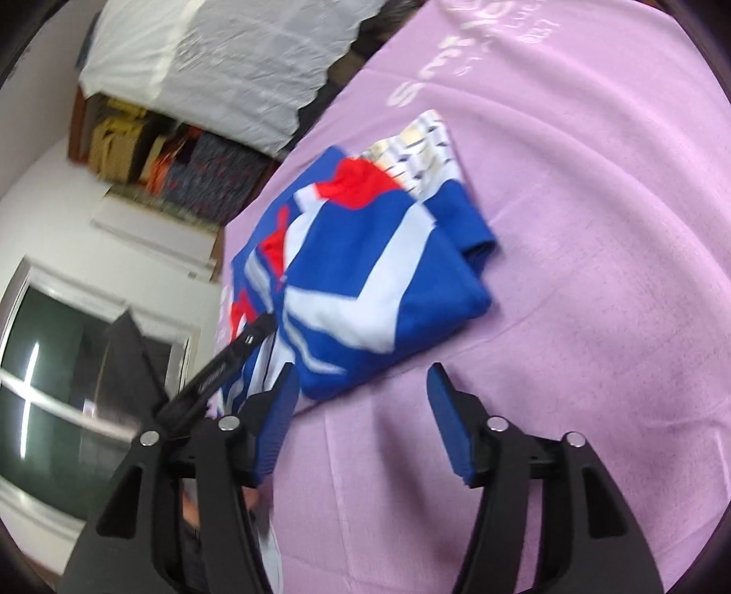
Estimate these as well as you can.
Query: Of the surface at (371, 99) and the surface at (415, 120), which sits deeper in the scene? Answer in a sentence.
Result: The farther one is the surface at (371, 99).
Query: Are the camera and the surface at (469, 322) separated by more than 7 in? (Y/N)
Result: N.
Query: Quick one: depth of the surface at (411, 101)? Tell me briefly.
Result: Around 9.8 in.
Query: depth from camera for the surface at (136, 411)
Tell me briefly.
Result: Somewhere near 5.6 in.
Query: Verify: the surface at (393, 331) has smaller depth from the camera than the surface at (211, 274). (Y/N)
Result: Y.
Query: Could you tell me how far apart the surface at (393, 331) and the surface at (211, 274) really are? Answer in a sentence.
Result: That's roughly 59.4 in.
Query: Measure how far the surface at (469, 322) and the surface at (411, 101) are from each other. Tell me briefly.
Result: Straight line: 10.2 in.
